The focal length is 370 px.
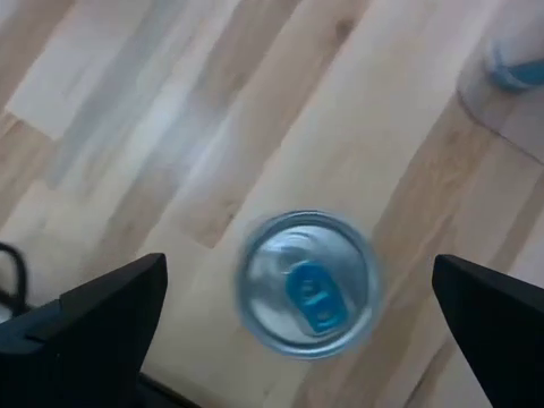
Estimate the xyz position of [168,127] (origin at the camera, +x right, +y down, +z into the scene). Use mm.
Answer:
(-73, -53, 256)

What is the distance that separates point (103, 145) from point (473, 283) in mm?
241

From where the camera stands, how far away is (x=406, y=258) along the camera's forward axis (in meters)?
0.266

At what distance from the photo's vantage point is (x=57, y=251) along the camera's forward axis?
0.250 metres

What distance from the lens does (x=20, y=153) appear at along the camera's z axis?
9.79 inches

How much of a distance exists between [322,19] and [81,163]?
19.8 centimetres

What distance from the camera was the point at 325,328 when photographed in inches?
4.95

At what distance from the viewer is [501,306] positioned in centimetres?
7.9

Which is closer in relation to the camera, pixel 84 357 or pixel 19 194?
pixel 84 357

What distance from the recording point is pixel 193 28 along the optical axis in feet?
0.844

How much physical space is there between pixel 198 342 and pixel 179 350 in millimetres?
14

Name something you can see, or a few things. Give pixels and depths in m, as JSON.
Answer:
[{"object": "silver-blue can", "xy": [308, 285], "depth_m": 0.126}]

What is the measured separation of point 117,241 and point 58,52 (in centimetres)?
13.8

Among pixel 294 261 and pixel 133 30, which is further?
pixel 133 30

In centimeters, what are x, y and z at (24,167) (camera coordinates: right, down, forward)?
(-17.1, -2.5, 24.9)

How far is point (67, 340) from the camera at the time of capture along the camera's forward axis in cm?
6.1

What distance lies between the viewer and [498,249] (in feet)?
0.889

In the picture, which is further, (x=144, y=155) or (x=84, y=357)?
(x=144, y=155)
